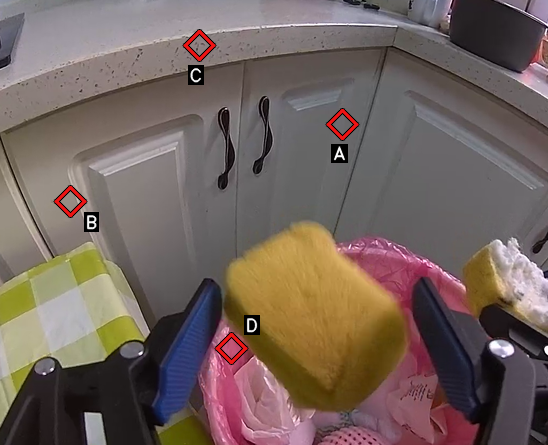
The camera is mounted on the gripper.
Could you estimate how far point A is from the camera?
About 59.4 cm

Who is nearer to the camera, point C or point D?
Point D

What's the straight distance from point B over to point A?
About 47.9 cm

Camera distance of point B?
About 32.5 cm

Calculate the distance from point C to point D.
About 27.1 cm

